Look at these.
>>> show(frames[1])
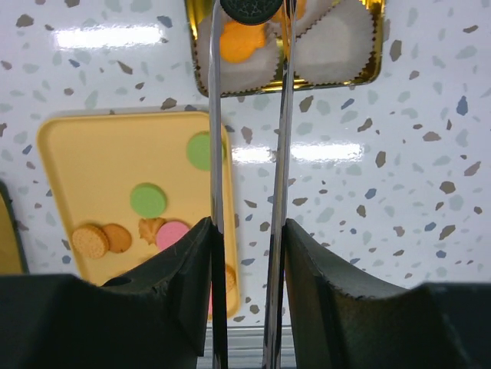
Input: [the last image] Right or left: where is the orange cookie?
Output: Left
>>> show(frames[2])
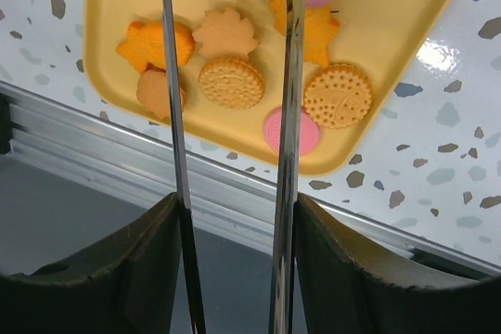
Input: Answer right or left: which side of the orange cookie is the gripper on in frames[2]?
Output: Left
